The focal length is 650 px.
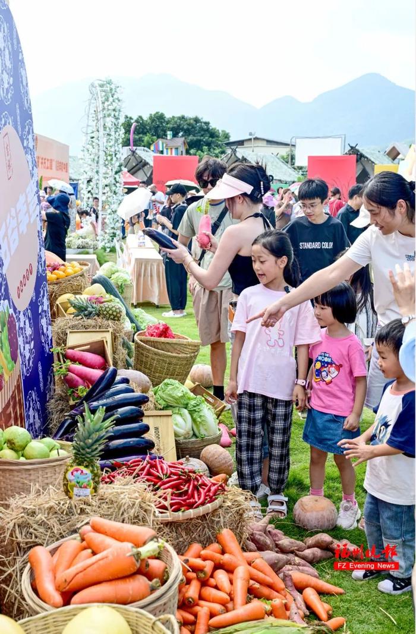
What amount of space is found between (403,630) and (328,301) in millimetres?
1873

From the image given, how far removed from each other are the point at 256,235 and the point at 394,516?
6.67 feet

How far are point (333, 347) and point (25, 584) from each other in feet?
8.28

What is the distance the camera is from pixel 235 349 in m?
4.40

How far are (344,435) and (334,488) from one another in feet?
2.90

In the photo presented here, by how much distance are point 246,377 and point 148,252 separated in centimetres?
896

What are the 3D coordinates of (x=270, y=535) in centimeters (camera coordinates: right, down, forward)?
(36, 126, 372)

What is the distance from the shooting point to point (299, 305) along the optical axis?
4.31 metres

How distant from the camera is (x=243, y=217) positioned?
4.57 metres

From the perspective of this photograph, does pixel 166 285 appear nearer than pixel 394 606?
No

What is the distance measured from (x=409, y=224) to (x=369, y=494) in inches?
59.6

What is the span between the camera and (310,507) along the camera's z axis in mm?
4102

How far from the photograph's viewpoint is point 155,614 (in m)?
2.03

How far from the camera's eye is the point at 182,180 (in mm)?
17766

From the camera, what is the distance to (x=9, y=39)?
3.96 m

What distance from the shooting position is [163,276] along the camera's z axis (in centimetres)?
1241

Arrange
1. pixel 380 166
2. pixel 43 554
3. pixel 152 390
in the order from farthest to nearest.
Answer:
pixel 380 166
pixel 152 390
pixel 43 554

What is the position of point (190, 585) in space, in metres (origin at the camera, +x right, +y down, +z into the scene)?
(-0.08, 1.23, 2.95)

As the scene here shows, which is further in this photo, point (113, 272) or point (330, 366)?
point (113, 272)

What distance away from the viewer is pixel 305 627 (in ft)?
8.21

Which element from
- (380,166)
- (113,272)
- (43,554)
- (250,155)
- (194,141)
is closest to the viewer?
(43,554)

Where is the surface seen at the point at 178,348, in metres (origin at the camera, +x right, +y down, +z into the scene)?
(-0.27, 0.28, 5.82)

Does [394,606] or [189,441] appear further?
[189,441]
